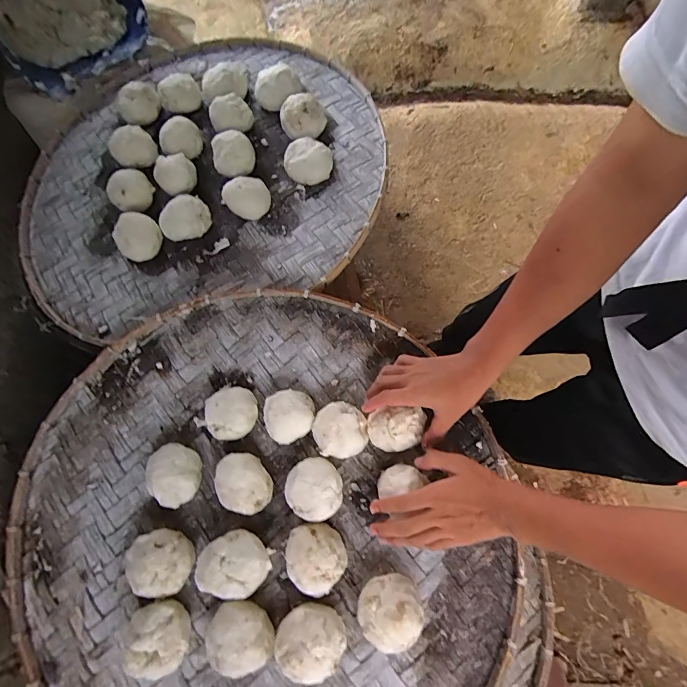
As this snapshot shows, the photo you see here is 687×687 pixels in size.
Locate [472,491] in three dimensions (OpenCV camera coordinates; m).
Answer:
(0.152, 0.175, 0.452)

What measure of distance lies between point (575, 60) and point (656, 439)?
1.703 meters

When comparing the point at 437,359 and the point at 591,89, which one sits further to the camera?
the point at 591,89

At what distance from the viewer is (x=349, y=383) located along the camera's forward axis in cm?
58.8

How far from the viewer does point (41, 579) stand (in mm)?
552

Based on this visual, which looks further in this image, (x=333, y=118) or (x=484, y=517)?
(x=333, y=118)

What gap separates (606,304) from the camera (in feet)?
1.546

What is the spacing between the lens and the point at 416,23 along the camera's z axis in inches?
62.68

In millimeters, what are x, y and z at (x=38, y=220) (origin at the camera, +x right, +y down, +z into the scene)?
(-593, -239, 743)

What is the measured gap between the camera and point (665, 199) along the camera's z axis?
0.312 metres

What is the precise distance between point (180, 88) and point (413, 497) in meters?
0.828

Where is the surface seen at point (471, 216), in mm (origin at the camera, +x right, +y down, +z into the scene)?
(456, -454, 1368)

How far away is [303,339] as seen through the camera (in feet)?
1.949

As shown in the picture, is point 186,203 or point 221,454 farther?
point 186,203

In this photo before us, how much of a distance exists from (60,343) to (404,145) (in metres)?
1.292

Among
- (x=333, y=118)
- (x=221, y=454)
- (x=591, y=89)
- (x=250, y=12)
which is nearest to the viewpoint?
(x=221, y=454)

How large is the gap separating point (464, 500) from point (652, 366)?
263 millimetres

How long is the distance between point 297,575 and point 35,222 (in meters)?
0.797

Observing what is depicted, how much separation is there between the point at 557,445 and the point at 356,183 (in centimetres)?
55.6

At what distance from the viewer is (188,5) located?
5.537ft

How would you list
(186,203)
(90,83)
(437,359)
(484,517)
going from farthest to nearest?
(90,83) → (186,203) → (437,359) → (484,517)

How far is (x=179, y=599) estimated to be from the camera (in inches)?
20.31

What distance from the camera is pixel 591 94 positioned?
153.2 centimetres
